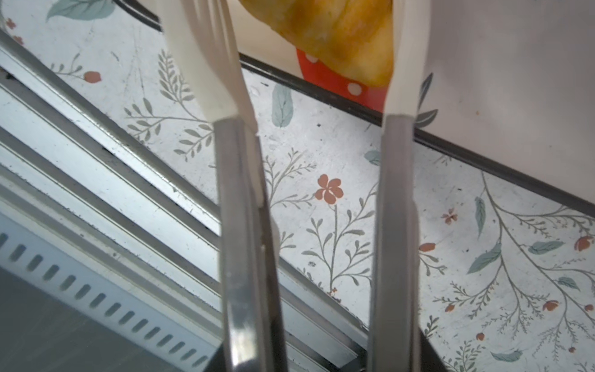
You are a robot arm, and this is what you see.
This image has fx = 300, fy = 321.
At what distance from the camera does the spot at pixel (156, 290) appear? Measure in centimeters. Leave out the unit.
22.9
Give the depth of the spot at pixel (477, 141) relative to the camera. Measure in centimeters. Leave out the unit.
15.7
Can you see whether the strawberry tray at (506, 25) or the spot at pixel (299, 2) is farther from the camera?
strawberry tray at (506, 25)
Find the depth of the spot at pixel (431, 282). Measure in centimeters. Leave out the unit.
21.8
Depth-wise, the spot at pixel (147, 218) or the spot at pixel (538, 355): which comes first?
spot at pixel (147, 218)
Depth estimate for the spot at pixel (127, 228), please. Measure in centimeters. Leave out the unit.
20.7
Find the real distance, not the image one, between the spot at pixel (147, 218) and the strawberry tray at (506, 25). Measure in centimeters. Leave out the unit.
22.5
